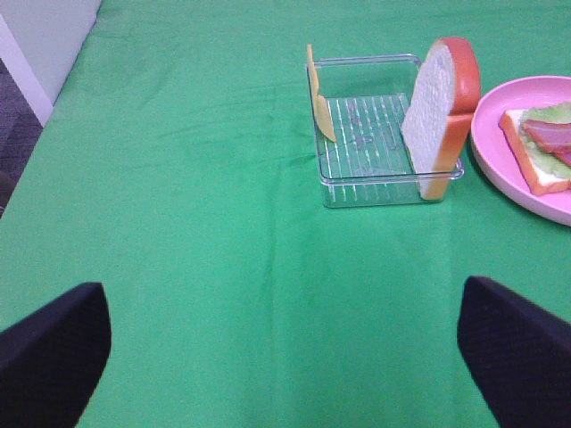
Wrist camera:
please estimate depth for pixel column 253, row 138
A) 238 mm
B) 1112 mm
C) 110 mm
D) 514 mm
D) 514 mm
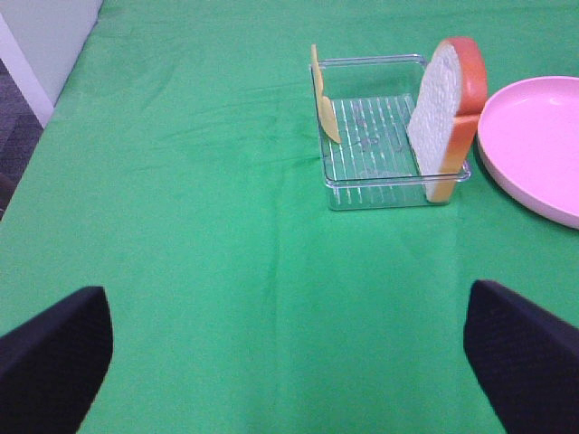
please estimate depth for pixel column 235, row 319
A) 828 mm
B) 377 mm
B) 377 mm
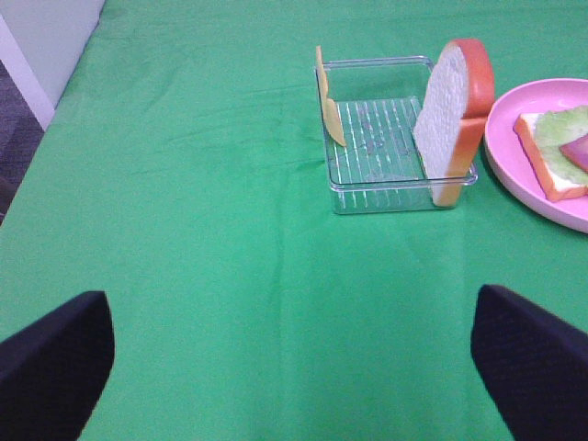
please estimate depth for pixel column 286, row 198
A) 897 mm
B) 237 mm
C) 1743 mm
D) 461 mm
D) 461 mm
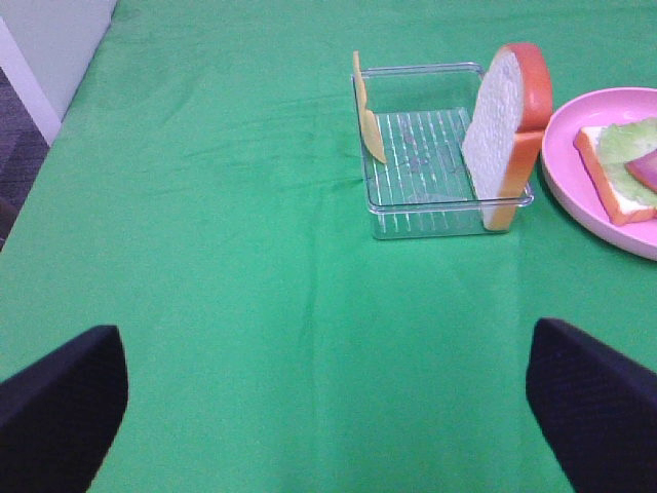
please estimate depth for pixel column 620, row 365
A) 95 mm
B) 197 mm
A) 95 mm
